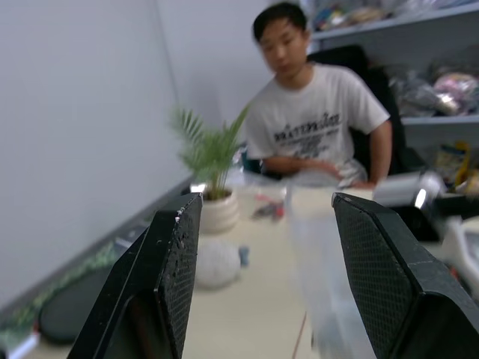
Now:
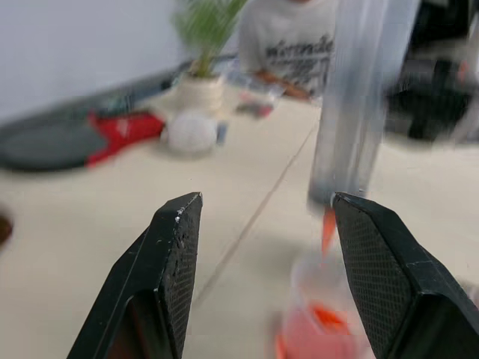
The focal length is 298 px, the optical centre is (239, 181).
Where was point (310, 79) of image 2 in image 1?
[320, 152]
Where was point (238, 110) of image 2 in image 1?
[255, 215]
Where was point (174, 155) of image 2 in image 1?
[203, 287]
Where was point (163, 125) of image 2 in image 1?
hidden
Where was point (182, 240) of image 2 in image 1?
on the gripper
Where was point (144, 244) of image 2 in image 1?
on the gripper
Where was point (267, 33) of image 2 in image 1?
[273, 121]
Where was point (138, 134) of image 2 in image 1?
hidden
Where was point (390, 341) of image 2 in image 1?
on the gripper
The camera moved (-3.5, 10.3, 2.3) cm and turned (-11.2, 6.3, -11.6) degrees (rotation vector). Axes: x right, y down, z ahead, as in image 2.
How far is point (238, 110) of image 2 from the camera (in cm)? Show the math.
In image 1: (255, 215)
Lens distortion: small
Corrected for the turn = (255, 215) rotated by (11.2, -6.3, 11.6) degrees = (221, 156)
Shift in y = 156 - 110 = 46 px
Pixels from centre = 156 - 181 = -25 px
Depth = (focal length * move down - pixels from centre * move ahead) / shift = (298 * 10.3 - (-25) * 2.3) / 46 = (3069.4 - (-57.5)) / 46 = 3126.9 / 46 = 68.0 cm
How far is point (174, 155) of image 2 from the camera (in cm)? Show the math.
In image 1: (203, 287)
Lens distortion: small
Corrected for the turn = (203, 287) rotated by (11.2, -6.3, 11.6) degrees = (157, 215)
Shift in y = 215 - 155 = 60 px
Pixels from centre = 215 - 181 = 34 px
Depth = (focal length * move down - pixels from centre * move ahead) / shift = (298 * 10.3 - 34 * 2.3) / 60 = (3069.4 - 78.2) / 60 = 2991.2 / 60 = 49.9 cm
